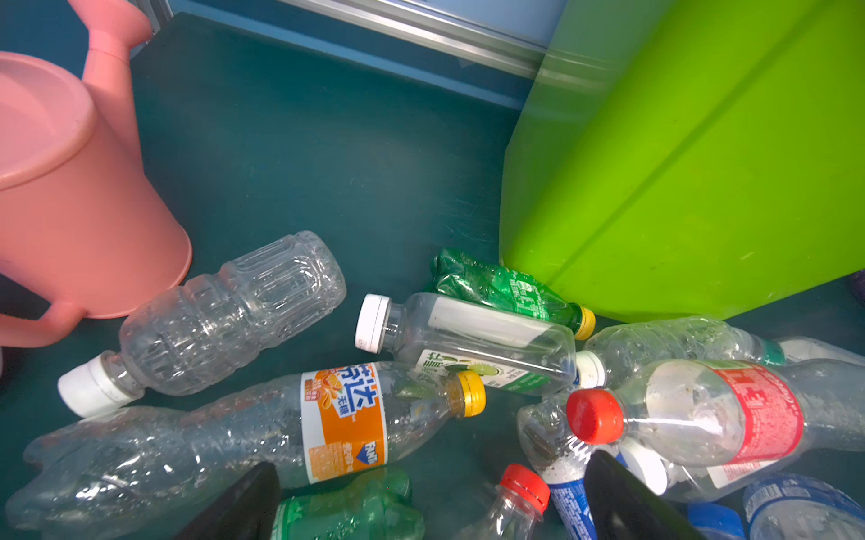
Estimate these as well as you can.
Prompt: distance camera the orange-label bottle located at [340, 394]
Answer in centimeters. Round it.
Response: It's roughly 17 centimeters from the lens.

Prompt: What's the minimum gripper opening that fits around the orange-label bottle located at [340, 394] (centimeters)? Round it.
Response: The orange-label bottle located at [340, 394]: about 4 centimeters.

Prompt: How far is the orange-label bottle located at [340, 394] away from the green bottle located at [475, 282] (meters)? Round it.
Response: It comes to 0.13 meters.

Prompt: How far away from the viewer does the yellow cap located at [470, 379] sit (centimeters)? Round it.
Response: Roughly 21 centimeters.

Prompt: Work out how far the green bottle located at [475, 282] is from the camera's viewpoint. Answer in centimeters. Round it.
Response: I'd estimate 24 centimeters.

